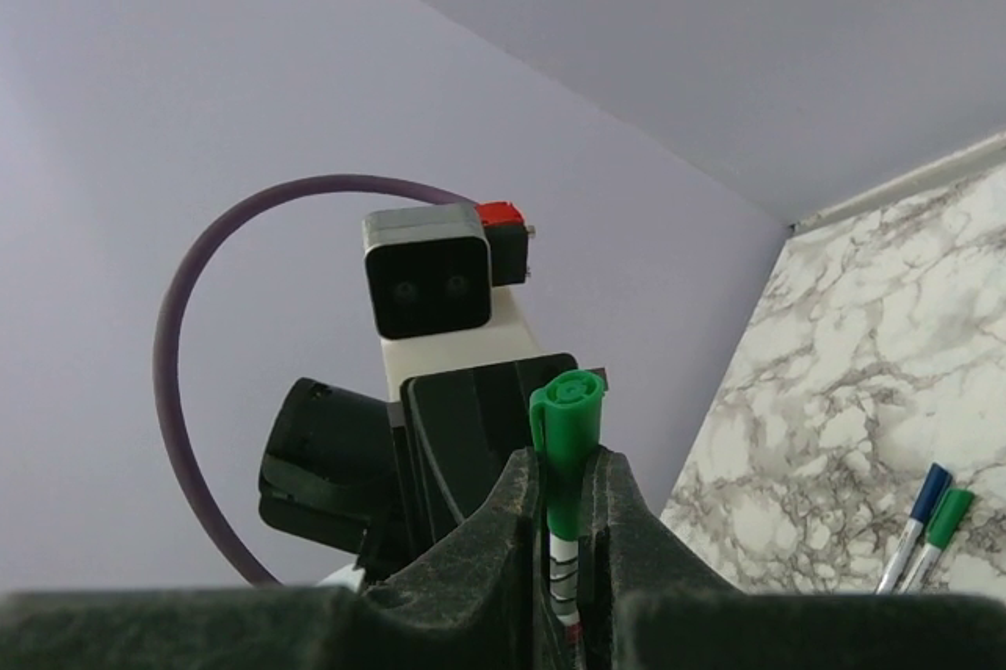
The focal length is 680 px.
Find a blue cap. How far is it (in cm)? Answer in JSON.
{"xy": [937, 481], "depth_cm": 44.8}
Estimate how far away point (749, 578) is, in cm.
59.8
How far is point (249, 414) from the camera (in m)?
0.711
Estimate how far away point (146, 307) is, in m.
0.687
